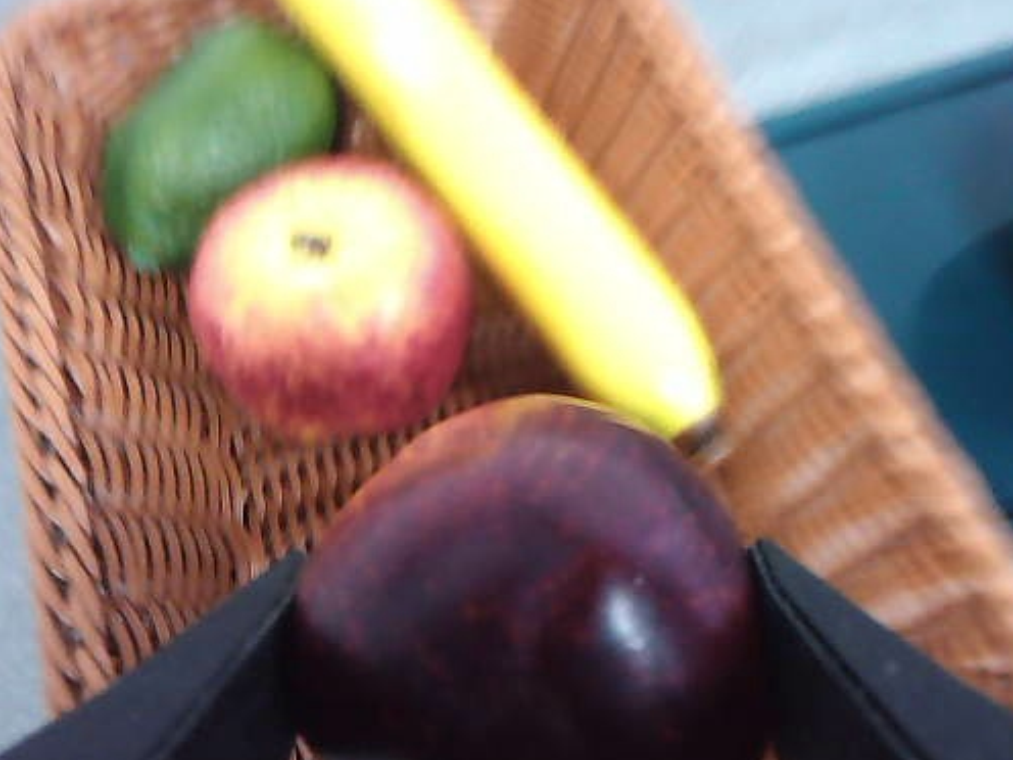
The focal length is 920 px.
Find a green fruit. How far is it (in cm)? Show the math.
Position in the image: (217, 107)
Opposite edges: (104, 221), (312, 53)
Size in the image = √((312 − 104)² + (221 − 53)²) = 267 px
True size ≈ 7.5 cm
Distance = focal length × true size / size in the image = 920 × 7.5 / 267 = 25.8 cm
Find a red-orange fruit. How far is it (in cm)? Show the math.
Position in the image: (333, 291)
Opposite edges: (188, 297), (470, 297)
Size in the image = 470 − 188 = 282 px
True size ≈ 6.7 cm
Distance = focal length × true size / size in the image = 920 × 6.7 / 282 = 21.9 cm
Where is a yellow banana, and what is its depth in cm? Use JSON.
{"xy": [478, 166], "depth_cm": 25.4}
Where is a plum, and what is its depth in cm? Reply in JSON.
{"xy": [529, 615], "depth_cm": 8.7}
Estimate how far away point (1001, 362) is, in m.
0.29
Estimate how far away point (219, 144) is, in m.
0.25
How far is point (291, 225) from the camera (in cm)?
21.9
